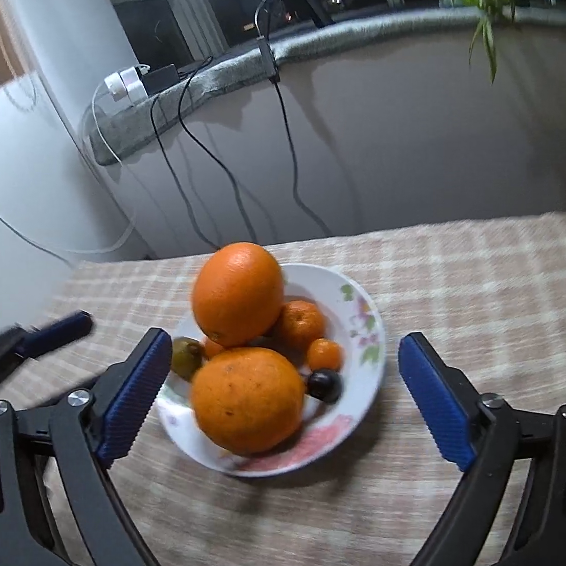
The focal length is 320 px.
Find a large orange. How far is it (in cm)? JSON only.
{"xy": [239, 286], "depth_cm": 20.0}
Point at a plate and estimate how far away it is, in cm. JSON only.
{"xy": [352, 317], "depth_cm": 22.3}
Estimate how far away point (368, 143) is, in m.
0.430
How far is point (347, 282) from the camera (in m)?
0.239
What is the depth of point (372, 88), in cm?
37.2
